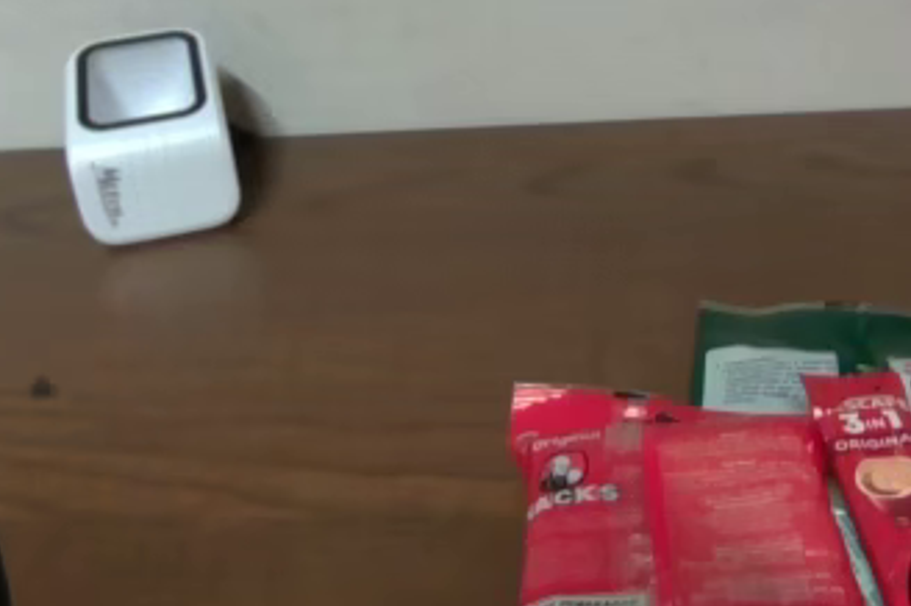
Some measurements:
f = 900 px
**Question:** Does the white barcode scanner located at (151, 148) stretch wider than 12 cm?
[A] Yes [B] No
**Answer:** B

